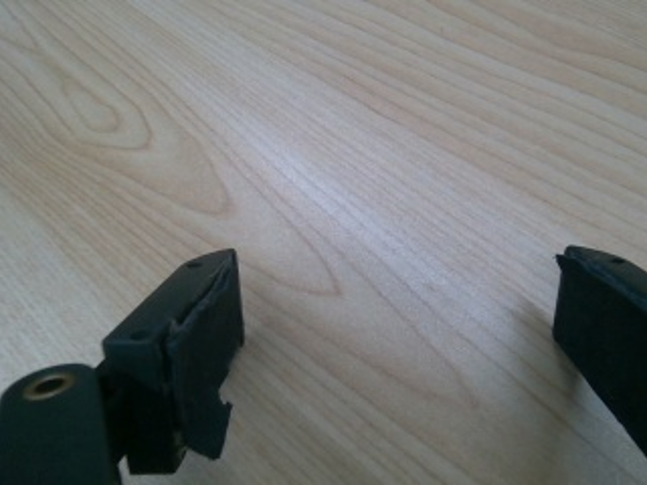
The surface at (x=348, y=378) is how far from the camera, in cm?
From the viewpoint of this photo, the surface at (x=348, y=378) is 10.8 cm away.
The surface at (x=314, y=116) is how far from the camera, in cm?
From the viewpoint of this photo, the surface at (x=314, y=116) is 14.6 cm away.
how far away is the surface at (x=223, y=126) from the camera in this shot
In cm, please.
The camera sees the surface at (x=223, y=126) at a depth of 14.8 cm.
